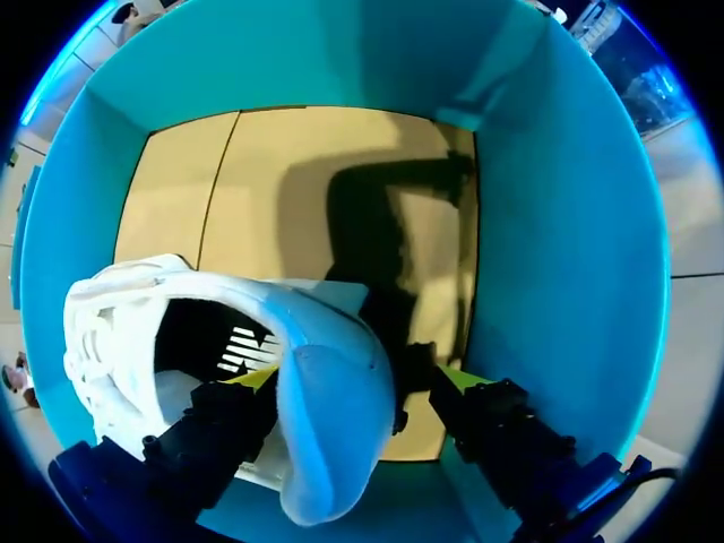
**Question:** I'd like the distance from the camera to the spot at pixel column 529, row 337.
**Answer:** 0.09 m.

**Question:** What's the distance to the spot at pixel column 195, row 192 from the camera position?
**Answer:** 0.16 m.

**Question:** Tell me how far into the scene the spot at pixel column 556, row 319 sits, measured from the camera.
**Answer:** 0.08 m.

